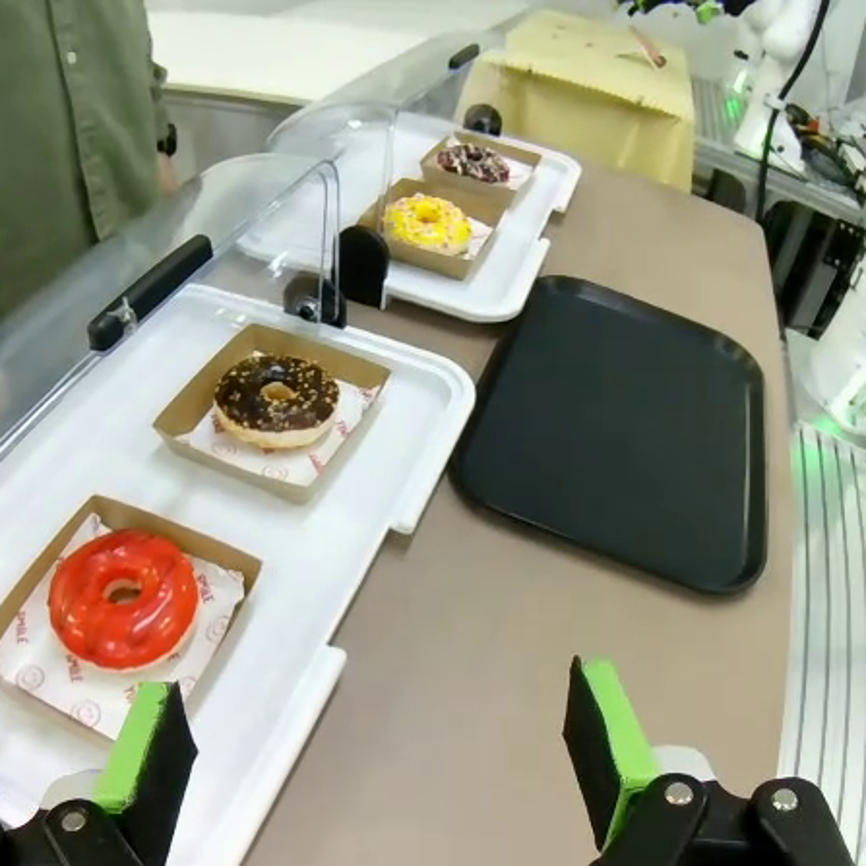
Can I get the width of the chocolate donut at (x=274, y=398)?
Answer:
About 0.092m across.
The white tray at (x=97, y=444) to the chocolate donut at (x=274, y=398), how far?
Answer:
Approximately 0.143m.
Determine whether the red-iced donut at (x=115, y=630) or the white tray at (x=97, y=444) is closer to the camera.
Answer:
The red-iced donut is nearer the lens.
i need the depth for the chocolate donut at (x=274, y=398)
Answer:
The depth is 0.521m.
